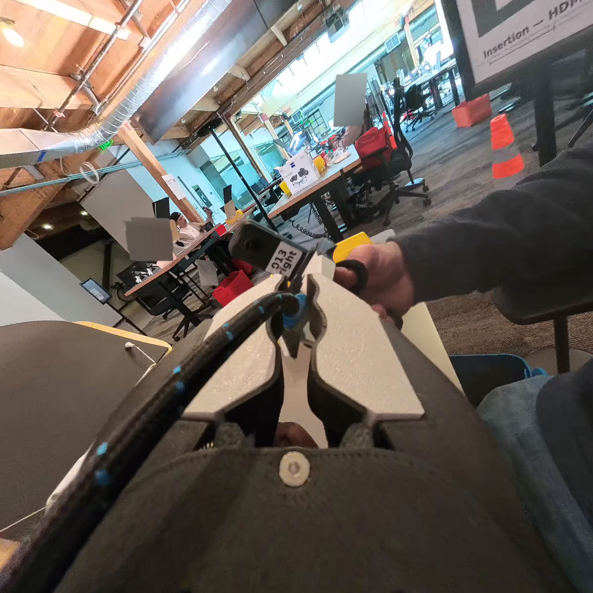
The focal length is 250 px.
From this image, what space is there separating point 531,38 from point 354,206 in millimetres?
2570

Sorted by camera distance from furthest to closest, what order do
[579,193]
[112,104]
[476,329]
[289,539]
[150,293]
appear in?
[112,104] > [150,293] > [476,329] > [579,193] > [289,539]

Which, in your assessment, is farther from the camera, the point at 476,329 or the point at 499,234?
the point at 476,329

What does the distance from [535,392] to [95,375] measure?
64.6 centimetres

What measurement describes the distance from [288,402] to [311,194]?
166.1 centimetres

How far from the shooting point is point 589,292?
0.814ft

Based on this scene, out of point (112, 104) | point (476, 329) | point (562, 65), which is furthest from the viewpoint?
point (112, 104)

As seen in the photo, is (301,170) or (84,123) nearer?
(301,170)

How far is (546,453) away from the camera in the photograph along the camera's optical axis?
0.822 ft

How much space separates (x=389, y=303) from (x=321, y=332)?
196mm

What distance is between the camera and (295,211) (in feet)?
6.485

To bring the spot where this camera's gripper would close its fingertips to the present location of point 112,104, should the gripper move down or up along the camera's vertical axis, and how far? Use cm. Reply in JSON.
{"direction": "up", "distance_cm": 264.3}

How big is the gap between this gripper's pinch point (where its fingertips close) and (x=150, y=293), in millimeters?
3406

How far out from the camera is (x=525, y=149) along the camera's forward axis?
7.052 feet

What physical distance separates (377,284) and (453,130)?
4.928 metres

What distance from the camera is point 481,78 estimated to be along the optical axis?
0.502 meters

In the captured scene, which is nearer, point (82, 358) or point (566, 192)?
point (566, 192)

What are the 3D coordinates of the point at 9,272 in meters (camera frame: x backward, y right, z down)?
(-4.913, -5.675, -0.467)

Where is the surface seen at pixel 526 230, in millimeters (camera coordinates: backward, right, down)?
(-240, 222, -64)

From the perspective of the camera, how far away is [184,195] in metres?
4.490

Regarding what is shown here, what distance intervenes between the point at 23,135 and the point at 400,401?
15.516ft

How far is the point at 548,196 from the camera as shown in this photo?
0.765ft

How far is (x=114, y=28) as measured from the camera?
280.0cm

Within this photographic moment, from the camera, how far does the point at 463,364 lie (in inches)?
30.73

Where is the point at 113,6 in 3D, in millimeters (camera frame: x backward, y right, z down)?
(-2843, -2094, -3315)

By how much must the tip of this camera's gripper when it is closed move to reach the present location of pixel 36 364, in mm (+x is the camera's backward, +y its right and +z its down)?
(-277, -438, 125)

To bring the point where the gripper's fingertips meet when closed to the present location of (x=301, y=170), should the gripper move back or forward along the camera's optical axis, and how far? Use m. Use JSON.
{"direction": "forward", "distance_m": 1.736}
